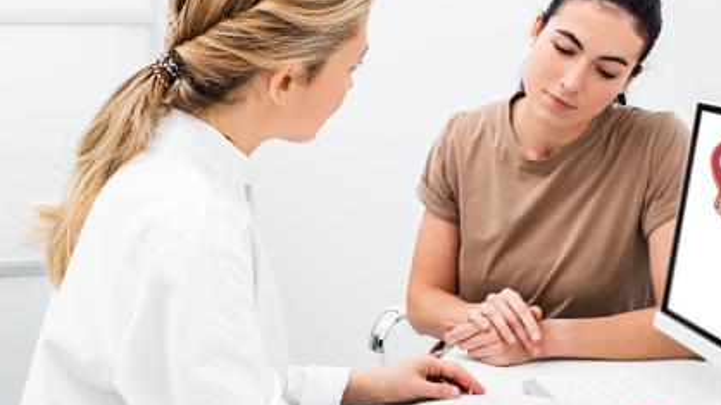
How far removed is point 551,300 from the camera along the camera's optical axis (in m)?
1.88

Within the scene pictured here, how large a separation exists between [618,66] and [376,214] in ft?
3.68

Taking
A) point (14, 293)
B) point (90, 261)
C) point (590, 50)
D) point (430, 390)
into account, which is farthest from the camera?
point (14, 293)

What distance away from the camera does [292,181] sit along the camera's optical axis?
2.79 m

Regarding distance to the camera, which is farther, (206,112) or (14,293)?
(14,293)

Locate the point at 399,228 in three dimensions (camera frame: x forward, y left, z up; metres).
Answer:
(2.79, -0.10, -0.07)

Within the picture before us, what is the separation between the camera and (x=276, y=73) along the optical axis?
3.84 feet

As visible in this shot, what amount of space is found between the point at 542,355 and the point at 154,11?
147 centimetres

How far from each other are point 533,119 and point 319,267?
3.54 feet

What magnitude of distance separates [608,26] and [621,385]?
58 centimetres

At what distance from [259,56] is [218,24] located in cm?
6

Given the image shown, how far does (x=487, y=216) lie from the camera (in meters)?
1.91

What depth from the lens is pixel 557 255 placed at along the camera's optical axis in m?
1.87

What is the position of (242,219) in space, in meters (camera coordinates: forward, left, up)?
(1.09, 0.12, -0.02)

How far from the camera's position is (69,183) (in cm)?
122

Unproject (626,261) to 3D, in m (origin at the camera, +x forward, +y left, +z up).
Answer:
(1.88, -0.46, -0.10)

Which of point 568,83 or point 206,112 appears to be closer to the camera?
point 206,112

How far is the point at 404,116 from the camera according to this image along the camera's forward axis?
273cm

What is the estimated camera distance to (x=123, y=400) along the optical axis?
105 centimetres

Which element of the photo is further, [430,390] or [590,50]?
[590,50]

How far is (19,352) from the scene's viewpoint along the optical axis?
2760 mm

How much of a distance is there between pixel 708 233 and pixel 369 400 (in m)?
0.52

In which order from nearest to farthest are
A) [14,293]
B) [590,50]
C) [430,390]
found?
[430,390]
[590,50]
[14,293]
